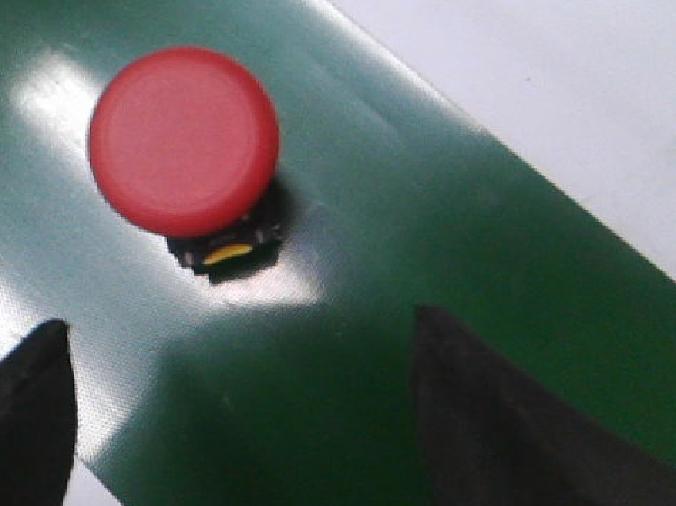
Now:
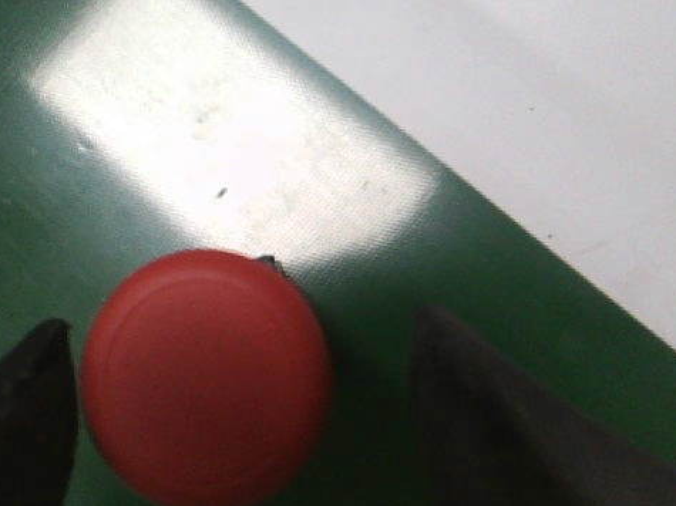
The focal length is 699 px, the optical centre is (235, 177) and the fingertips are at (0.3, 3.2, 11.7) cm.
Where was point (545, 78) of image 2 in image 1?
[541, 53]
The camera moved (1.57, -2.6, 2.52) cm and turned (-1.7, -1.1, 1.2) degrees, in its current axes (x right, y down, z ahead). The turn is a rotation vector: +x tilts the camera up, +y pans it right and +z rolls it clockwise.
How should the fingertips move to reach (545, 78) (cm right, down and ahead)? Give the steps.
Match in image 1: (541, 53)
Lens distortion: small
With the camera's turn undone = (541, 53) rotated by (1.7, 1.1, -1.2) degrees = (556, 24)
Shift in y = 24 - 78 = -54 px
Pixels from centre = 24 - 177 = -153 px
Depth = (focal length * move down - pixels from centre * move ahead) / shift = (699 * (-2.6) - (-153) * 2.52) / (-54) = (-1817.4 - (-385.56)) / (-54) = -1431.84 / (-54) = 26.5 cm
Right of the camera ≈ 11.6 cm
Down from the camera ≈ -3.7 cm
Offset = (right, down, depth) - fingertips = (11.6, -3.7, 26.5) - (0.3, 3.2, 11.7) = (11.3, -6.9, 14.8) cm
Between the fingers? no
